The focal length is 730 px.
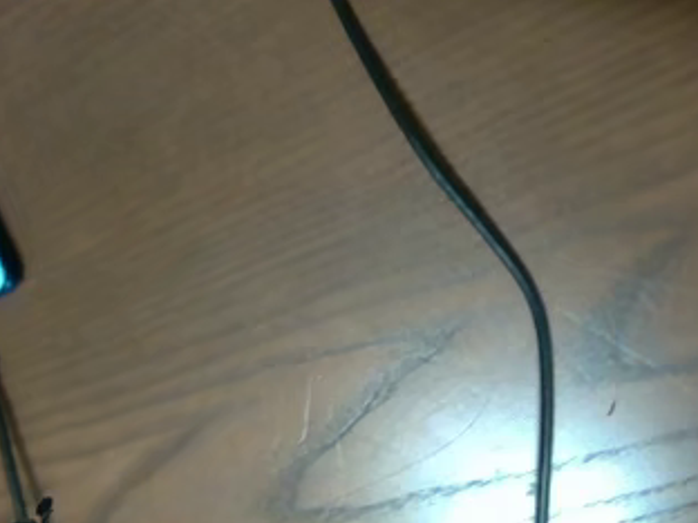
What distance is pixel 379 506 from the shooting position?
0.923ft

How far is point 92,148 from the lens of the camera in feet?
0.948

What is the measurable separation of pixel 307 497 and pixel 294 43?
0.174m

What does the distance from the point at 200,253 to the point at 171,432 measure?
7.6 centimetres

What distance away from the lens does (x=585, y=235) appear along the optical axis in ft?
0.820

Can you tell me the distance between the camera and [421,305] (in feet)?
0.876

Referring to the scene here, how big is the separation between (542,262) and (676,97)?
2.77 inches

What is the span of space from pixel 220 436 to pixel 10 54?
170 millimetres

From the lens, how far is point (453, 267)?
26.2cm

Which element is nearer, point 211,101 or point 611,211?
point 611,211

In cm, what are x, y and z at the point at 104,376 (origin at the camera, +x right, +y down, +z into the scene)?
(-10.0, 4.8, 30.2)

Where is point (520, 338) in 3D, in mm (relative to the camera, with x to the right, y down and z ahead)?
(63, 28, 260)

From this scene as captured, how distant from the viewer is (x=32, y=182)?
11.69 inches

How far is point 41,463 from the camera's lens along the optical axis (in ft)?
1.033

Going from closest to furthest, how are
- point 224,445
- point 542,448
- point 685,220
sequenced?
point 685,220, point 542,448, point 224,445

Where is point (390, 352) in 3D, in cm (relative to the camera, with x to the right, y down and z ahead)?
(1.6, 3.4, 27.2)

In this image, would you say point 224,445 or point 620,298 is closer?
point 620,298

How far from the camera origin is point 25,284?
0.304m

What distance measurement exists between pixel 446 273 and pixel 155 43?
13.7cm

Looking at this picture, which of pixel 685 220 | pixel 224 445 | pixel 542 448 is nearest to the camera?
pixel 685 220

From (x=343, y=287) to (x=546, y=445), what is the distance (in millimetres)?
96

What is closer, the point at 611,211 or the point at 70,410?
the point at 611,211

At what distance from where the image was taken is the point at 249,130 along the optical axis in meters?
0.273
